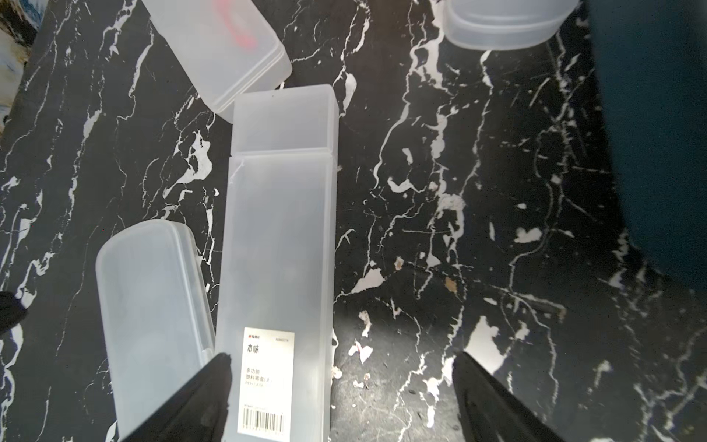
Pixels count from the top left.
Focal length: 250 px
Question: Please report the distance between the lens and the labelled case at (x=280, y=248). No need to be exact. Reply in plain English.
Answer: The camera is separated from the labelled case at (x=280, y=248) by 15 centimetres.

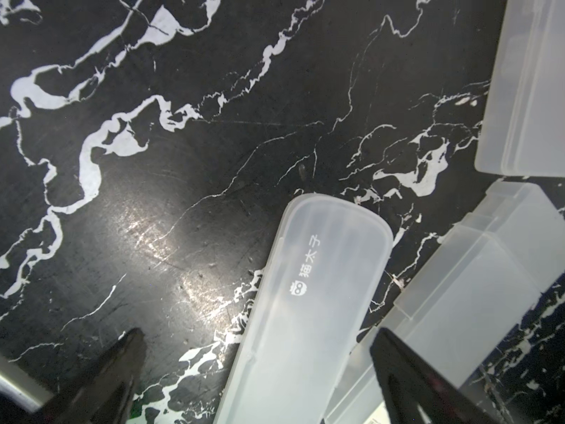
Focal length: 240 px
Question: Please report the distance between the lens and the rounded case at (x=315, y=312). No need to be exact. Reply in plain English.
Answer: The camera is separated from the rounded case at (x=315, y=312) by 16 centimetres.

